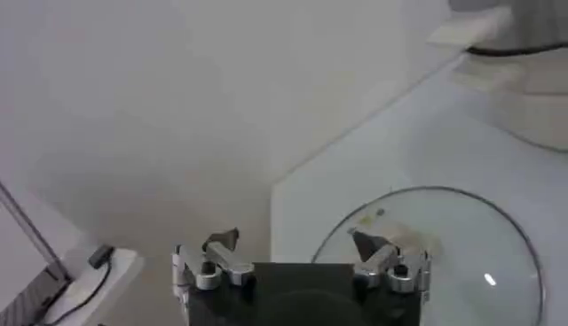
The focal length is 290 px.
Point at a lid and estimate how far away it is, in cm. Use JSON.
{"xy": [485, 289], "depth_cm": 28.7}
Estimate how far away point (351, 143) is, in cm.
67.7
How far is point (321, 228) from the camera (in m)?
0.526
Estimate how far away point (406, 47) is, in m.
0.637
